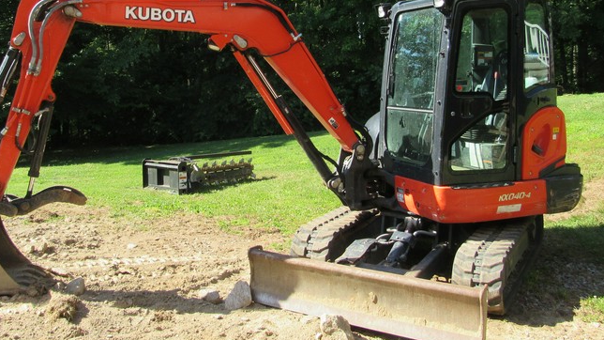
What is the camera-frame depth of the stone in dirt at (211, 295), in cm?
502.9
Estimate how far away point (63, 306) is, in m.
4.496
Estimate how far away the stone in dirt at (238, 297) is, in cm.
487.9
